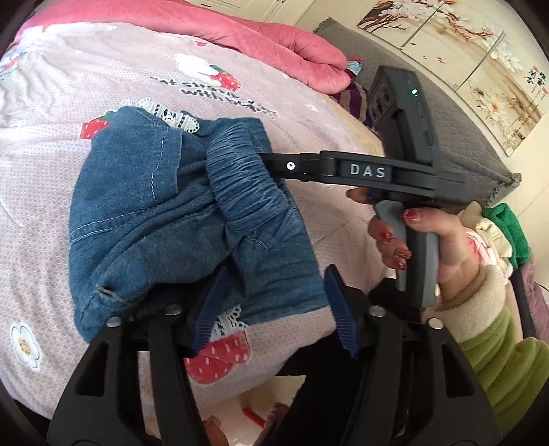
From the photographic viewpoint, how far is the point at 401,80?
0.359 feet

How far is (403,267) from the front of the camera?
15.5cm

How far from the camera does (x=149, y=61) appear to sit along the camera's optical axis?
25.8 cm

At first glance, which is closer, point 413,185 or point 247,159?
point 413,185

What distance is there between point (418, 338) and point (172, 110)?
12.52 inches

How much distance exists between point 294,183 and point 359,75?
62.52 inches

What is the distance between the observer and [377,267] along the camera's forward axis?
27.6cm

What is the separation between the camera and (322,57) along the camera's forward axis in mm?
856

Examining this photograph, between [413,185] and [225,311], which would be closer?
[413,185]

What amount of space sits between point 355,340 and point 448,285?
0.152 meters

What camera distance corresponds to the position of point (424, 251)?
14.2 cm

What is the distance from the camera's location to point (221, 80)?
34.2 centimetres

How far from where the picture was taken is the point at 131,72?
220 mm

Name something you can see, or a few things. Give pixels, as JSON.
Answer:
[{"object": "pants", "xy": [178, 219]}, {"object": "bed", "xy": [69, 102]}]

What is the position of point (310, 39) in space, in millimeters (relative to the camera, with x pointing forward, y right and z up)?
(778, 188, 921)

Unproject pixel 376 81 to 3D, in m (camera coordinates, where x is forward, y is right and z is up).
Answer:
(0.143, 0.091, 0.123)

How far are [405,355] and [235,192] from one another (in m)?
0.129

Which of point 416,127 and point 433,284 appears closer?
point 416,127
